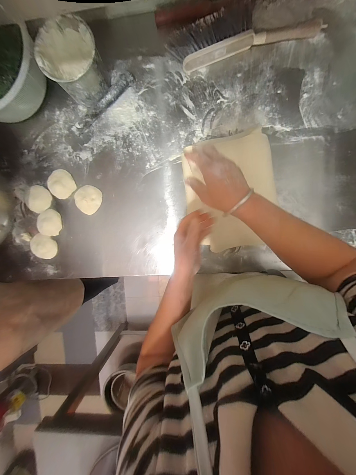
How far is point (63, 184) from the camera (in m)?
0.534
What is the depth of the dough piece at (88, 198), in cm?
53.3
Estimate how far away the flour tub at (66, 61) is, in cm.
45.9
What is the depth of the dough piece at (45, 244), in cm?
55.4
